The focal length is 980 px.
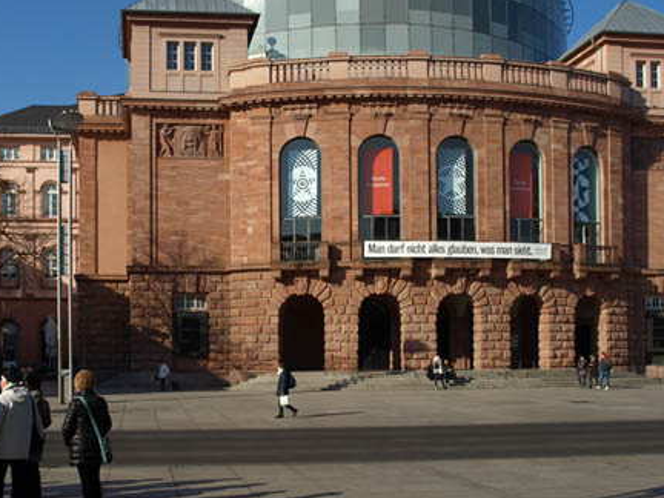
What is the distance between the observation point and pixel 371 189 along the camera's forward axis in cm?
4663

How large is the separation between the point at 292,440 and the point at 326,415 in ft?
25.9

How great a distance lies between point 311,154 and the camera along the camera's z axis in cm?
4701

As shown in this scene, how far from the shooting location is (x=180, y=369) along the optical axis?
155 feet

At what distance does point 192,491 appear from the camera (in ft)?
45.3

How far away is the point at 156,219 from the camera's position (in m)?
47.9

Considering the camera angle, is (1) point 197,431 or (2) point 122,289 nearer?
(1) point 197,431

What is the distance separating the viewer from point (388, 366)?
49782mm

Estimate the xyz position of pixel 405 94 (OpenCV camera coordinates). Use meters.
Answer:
(3.42, -7.27, 46.43)

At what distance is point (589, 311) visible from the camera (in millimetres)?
50946

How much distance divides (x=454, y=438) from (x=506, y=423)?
4.90 m

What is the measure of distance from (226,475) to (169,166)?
34278mm

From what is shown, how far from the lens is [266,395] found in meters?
41.3

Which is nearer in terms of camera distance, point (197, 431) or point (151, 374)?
point (197, 431)

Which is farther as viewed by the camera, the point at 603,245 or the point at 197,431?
the point at 603,245

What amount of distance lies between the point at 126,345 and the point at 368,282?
508 inches

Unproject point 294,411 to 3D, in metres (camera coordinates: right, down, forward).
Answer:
(-1.10, 4.69, 28.56)

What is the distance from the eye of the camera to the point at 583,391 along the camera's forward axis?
42.5 m

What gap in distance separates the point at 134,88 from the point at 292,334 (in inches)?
584

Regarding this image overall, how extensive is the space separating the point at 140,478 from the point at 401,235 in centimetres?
3223

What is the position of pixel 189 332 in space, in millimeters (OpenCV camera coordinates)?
(-6908, 4070, 47578)
